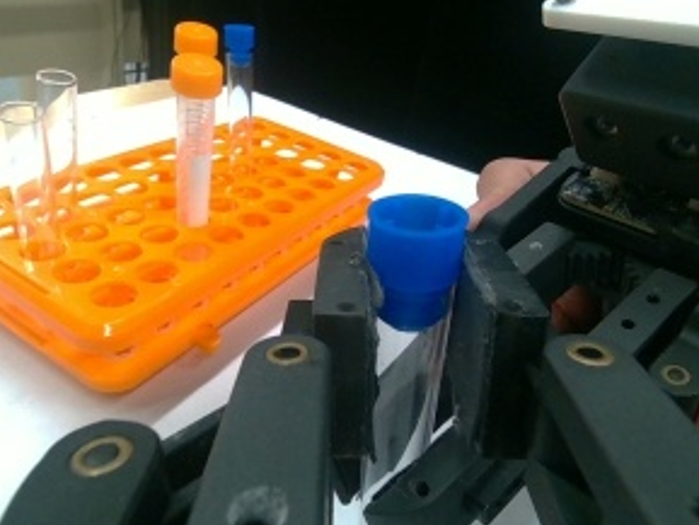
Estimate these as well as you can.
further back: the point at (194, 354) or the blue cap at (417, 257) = point at (194, 354)
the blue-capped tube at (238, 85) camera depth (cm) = 31
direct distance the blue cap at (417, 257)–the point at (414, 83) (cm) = 114
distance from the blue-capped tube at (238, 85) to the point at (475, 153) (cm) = 90
